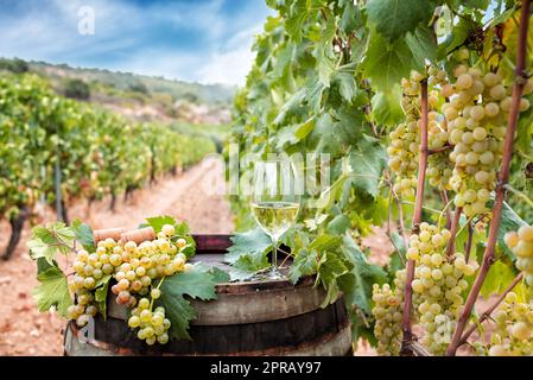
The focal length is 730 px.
- The wine glass vs the bunch of green grapes at pixel [437, 285], which is nearer the lens?
- The bunch of green grapes, it seems.
- For this image, determine the depth of the vine branch at pixel [416, 225].
- That's 125 cm.
- What is the length of the wine glass at its widest or tallest, whichever is longer?
- Maybe 24 cm.
